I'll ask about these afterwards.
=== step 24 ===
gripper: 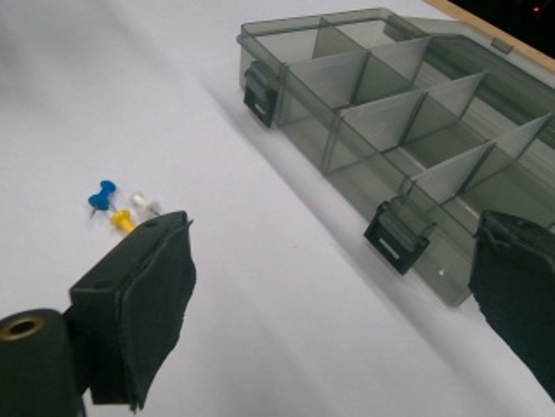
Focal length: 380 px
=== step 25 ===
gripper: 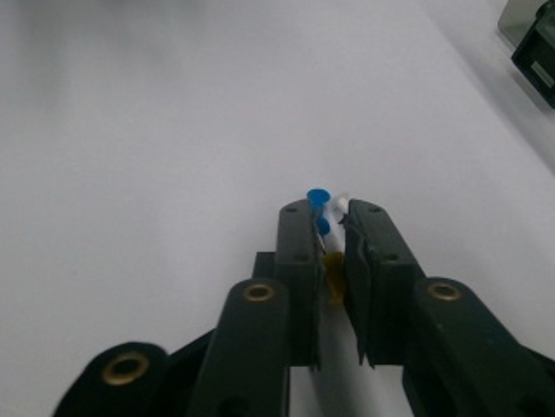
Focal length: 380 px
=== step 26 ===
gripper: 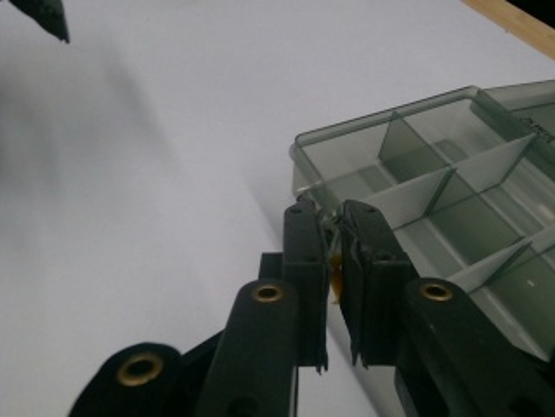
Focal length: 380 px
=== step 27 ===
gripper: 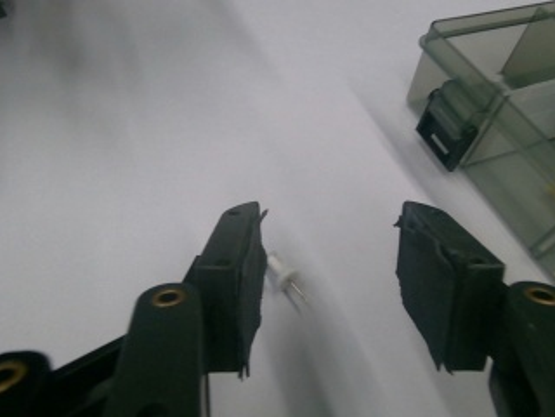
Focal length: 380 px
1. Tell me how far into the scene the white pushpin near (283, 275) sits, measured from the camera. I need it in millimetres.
Approximately 138 mm.
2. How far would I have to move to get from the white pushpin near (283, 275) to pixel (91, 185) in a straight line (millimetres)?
Approximately 90 mm.
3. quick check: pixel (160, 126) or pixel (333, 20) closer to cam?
Pixel (160, 126).
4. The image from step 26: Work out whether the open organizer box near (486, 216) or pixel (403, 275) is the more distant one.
The open organizer box near (486, 216).
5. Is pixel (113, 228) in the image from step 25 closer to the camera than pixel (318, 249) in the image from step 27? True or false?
True.
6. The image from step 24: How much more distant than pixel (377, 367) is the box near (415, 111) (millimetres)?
Approximately 70 mm.
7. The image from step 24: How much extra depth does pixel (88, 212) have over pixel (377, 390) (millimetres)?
Approximately 38 mm.
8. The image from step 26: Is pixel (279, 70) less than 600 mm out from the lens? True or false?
True.
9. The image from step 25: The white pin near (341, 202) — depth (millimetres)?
Approximately 101 mm.
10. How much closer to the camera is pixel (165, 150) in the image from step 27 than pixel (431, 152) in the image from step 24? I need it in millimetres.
48 mm.
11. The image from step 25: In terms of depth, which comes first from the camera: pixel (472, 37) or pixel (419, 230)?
Pixel (419, 230).
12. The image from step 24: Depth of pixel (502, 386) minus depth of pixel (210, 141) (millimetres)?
Approximately -75 mm.
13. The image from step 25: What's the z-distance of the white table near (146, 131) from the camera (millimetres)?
Approximately 138 mm.
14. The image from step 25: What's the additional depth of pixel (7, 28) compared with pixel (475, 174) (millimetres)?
Approximately 45 mm.
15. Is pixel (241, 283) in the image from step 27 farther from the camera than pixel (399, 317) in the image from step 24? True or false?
False.
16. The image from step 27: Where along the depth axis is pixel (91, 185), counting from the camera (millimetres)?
Approximately 161 mm.
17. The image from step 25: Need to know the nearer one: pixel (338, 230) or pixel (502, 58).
Pixel (338, 230).
